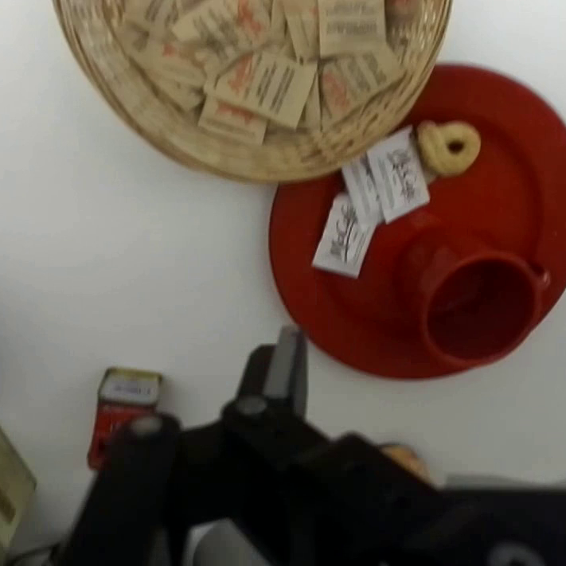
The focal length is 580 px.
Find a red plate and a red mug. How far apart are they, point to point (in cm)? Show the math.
Red plate: pixel (517, 201), depth ≈ 48.0 cm
Red mug: pixel (471, 286), depth ≈ 47.7 cm
Offset in the image plane ≈ 8.0 cm
Depth offset = 48.0 - 47.7 = 0.3 cm
Straight-line distance = sqrt(offset in the image plane^2 + depth offset^2) = sqrt(8.0^2 + 0.3^2) = 8.0 cm
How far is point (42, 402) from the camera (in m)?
0.47
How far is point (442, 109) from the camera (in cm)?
43.5
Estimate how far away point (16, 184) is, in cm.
41.0
